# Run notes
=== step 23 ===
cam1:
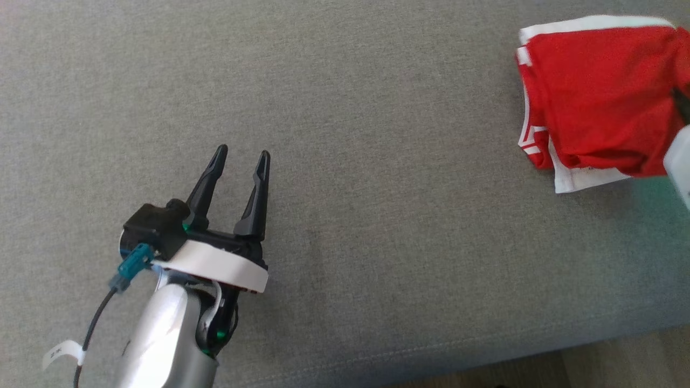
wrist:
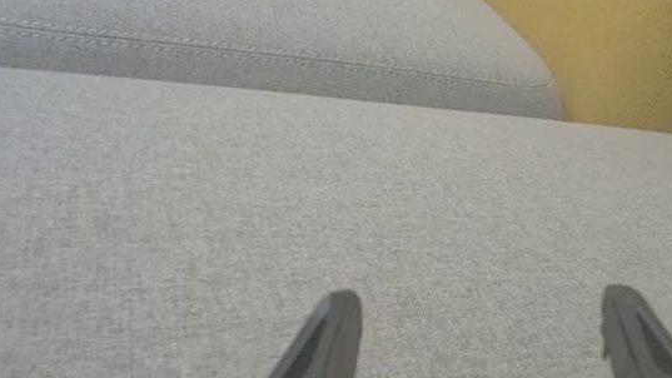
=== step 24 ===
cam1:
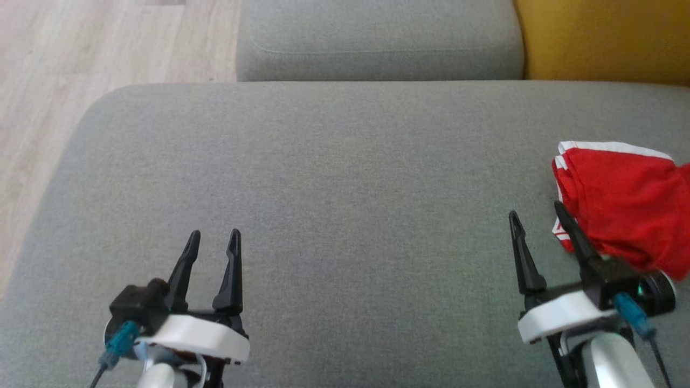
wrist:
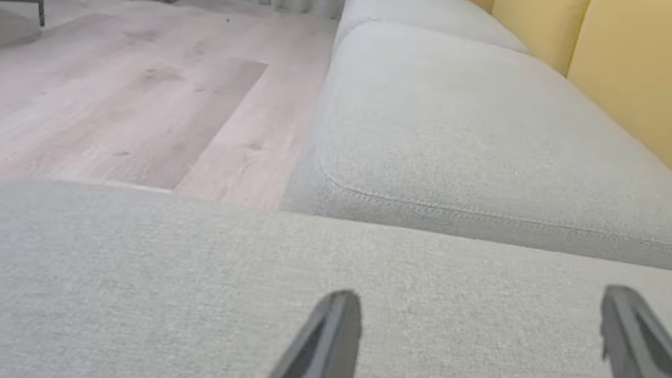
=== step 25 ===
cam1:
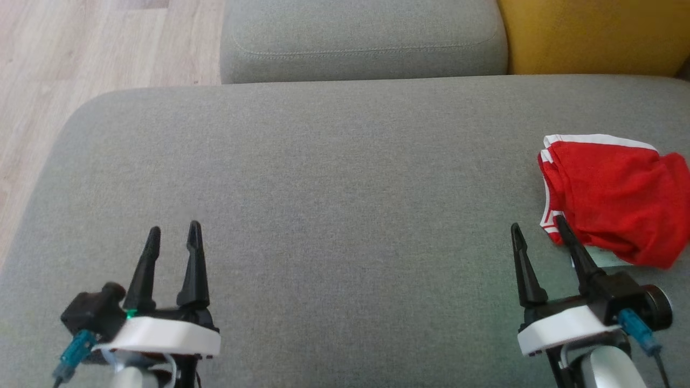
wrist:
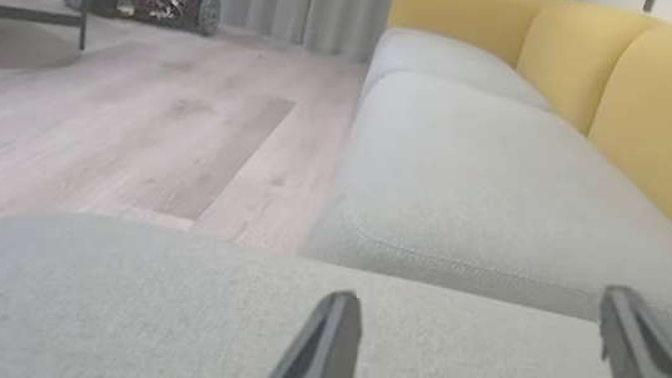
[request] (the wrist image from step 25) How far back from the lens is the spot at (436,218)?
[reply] 27.1 inches
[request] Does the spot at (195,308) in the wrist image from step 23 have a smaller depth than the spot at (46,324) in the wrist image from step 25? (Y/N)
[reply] Y
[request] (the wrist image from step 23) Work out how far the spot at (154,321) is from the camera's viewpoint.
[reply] 7.1 inches
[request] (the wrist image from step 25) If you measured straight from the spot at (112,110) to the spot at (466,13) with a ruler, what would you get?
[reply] 63.6 inches
